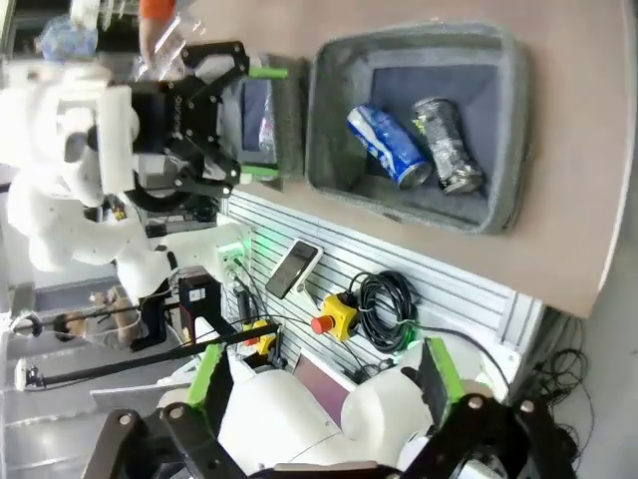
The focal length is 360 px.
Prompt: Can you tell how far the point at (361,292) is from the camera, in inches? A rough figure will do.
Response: 29 in.

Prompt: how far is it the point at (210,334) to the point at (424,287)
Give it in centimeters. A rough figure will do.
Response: 84 cm.

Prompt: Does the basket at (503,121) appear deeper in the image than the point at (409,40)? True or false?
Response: False.

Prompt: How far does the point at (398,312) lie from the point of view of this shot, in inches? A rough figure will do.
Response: 26 in.

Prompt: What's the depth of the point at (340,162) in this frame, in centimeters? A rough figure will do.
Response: 54 cm.

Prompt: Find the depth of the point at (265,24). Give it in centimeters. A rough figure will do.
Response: 68 cm.

